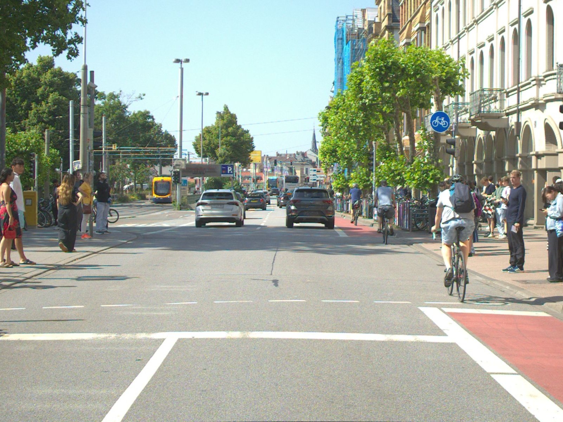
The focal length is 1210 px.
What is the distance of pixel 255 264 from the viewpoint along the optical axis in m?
22.2

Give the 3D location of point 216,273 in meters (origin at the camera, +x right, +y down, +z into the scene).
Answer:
(-1.08, 1.03, 20.16)

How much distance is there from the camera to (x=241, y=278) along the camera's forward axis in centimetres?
1848

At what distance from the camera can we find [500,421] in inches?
311

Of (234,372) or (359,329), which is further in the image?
(359,329)

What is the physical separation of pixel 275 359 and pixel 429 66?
34694 millimetres

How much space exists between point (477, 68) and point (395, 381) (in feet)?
162

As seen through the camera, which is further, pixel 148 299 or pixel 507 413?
pixel 148 299

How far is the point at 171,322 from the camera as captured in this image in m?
13.0

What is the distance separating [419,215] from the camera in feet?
130

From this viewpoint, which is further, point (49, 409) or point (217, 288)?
point (217, 288)

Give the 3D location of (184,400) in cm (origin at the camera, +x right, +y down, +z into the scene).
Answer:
(-67, 131, 843)

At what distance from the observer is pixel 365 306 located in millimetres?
14976

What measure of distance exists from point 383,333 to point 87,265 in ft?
34.0

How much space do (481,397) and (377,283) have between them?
31.7ft

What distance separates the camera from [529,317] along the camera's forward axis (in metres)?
14.5

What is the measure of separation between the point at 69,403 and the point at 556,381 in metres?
3.88

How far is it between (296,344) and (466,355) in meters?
1.60

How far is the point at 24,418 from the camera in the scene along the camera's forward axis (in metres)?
7.90

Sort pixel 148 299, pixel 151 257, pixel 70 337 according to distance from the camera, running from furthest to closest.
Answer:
pixel 151 257, pixel 148 299, pixel 70 337

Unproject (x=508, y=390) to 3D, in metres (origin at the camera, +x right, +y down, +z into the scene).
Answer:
(1.73, 1.35, 9.13)

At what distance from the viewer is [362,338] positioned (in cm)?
1189

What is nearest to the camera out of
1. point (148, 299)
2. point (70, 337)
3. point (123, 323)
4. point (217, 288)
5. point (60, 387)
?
point (60, 387)
